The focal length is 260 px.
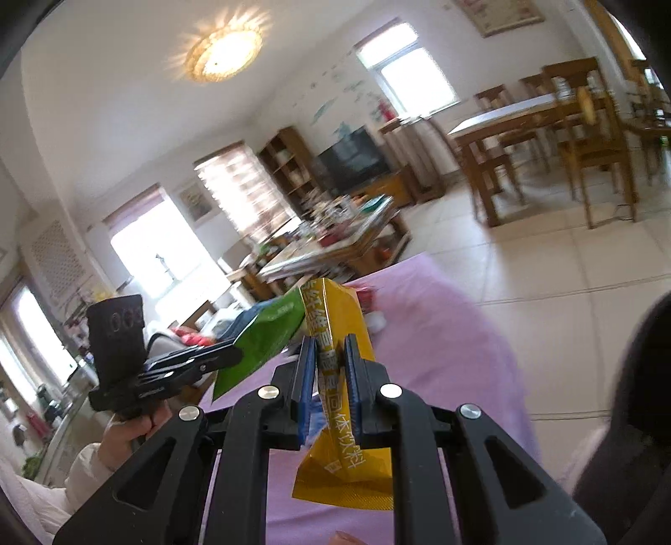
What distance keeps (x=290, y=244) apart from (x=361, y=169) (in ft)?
5.50

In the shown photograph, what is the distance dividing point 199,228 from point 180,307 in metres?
1.30

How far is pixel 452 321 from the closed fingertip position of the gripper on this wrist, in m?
0.26

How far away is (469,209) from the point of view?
2.35m

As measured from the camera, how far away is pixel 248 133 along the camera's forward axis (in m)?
4.51

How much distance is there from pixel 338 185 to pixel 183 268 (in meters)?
2.86

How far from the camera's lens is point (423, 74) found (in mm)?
2461

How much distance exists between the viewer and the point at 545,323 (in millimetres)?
908

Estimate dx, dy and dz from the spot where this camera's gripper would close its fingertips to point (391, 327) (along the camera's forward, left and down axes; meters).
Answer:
(0.277, -0.099, 0.036)

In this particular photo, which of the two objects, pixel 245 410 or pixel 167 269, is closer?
pixel 245 410

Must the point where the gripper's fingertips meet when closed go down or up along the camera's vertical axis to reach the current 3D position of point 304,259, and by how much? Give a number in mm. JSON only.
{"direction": "up", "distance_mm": 258}

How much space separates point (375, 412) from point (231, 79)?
13.922 ft

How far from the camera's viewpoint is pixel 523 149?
7.400 feet

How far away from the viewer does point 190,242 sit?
11.939 ft

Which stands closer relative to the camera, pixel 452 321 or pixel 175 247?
pixel 452 321

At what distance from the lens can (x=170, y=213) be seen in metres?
3.46

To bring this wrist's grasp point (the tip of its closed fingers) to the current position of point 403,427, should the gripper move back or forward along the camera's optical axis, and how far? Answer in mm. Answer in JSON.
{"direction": "back", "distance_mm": 63}

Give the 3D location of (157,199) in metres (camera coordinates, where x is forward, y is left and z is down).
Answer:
(3.303, 2.738, -1.326)

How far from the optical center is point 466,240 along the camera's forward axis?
1944 millimetres

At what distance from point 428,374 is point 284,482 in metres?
0.23

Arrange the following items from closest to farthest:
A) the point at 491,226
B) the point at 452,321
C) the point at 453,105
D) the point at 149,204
the point at 452,321
the point at 491,226
the point at 453,105
the point at 149,204

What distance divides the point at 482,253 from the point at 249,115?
4.78 meters

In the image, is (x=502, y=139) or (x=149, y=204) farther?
(x=149, y=204)

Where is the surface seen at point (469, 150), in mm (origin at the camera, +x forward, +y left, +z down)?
(1587, -1073, -1016)

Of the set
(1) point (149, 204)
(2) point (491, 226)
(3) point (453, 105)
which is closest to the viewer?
(2) point (491, 226)

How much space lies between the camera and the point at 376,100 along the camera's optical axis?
3.07m

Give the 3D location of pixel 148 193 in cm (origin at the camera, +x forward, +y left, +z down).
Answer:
(320.0, 286.6, -141.7)
